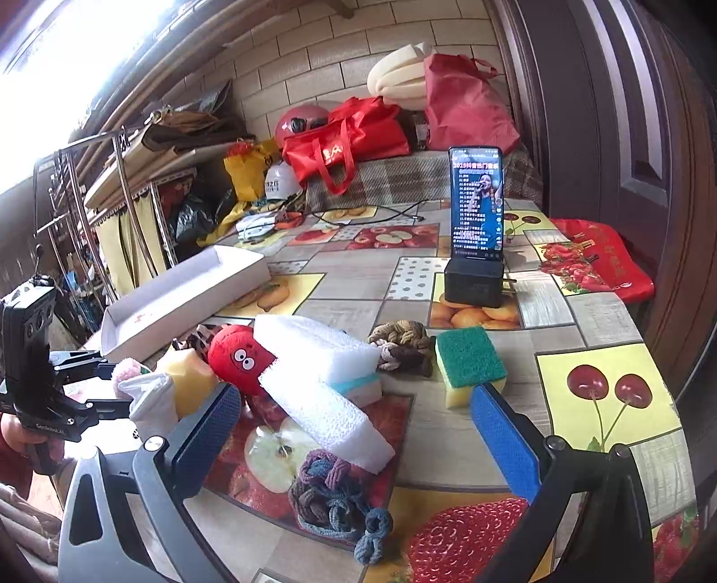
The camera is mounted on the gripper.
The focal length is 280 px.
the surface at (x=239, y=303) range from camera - 391 millimeters.
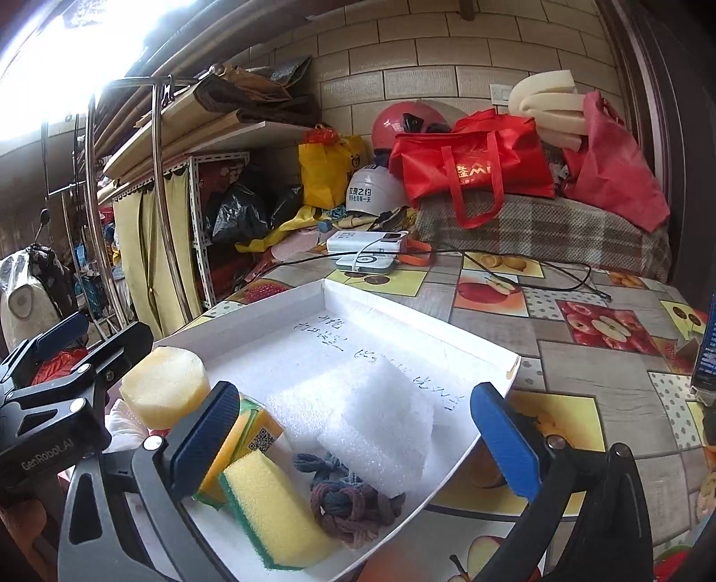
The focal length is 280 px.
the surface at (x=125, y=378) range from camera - 140 millimeters.
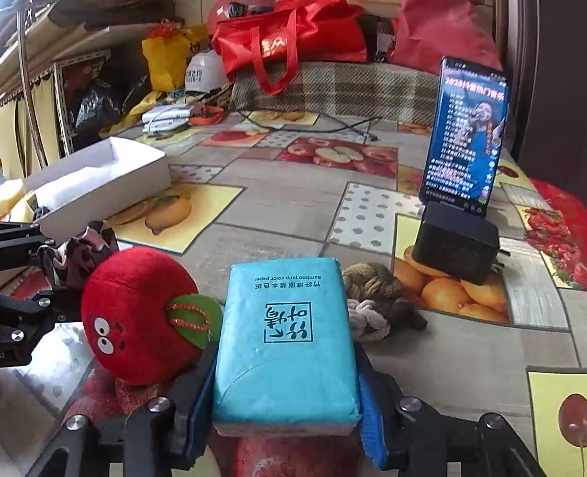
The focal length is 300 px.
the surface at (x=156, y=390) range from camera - 131 millimeters.
